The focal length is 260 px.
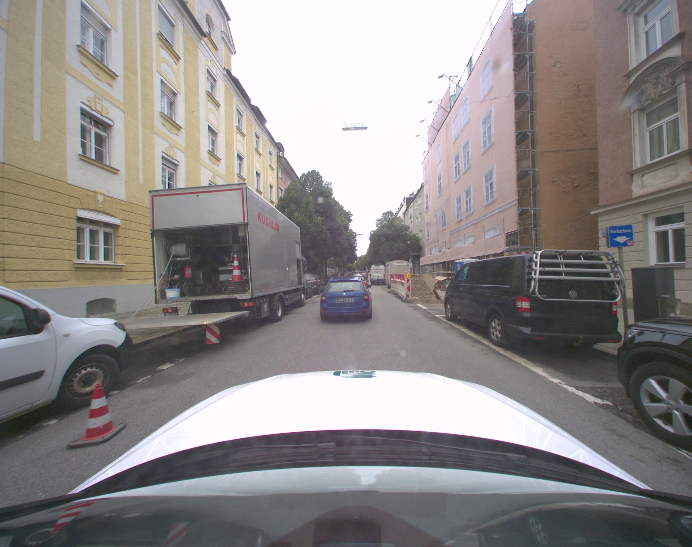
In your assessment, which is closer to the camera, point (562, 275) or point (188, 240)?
point (562, 275)

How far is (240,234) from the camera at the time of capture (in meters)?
6.96

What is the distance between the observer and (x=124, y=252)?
10.7 meters

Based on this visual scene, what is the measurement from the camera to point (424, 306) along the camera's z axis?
11976 millimetres

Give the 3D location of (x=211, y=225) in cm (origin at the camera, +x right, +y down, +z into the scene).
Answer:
(-355, -118, 658)

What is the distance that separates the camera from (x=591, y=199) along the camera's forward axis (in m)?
13.4

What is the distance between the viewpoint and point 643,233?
8811mm

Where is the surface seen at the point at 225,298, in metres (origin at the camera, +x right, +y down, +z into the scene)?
(-3.31, 0.70, 6.85)

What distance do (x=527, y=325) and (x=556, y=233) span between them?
1195cm

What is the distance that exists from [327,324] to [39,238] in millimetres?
9153

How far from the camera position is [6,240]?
7176 millimetres

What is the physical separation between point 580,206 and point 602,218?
158 inches

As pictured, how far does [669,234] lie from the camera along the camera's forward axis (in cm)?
957

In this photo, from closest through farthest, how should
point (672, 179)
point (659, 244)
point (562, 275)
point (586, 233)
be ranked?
point (562, 275)
point (672, 179)
point (659, 244)
point (586, 233)

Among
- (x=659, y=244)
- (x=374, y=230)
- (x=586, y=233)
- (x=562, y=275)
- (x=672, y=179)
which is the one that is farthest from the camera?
(x=374, y=230)

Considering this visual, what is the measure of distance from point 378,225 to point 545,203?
30470 millimetres

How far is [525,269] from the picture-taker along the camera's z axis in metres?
4.86

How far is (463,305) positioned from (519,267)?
2504 millimetres

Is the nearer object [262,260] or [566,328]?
[566,328]

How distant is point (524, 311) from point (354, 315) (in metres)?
4.54

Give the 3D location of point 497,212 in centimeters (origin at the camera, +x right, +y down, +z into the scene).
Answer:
(875, -349, 1547)

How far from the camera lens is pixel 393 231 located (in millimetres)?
39031

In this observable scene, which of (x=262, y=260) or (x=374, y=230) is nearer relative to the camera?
(x=262, y=260)
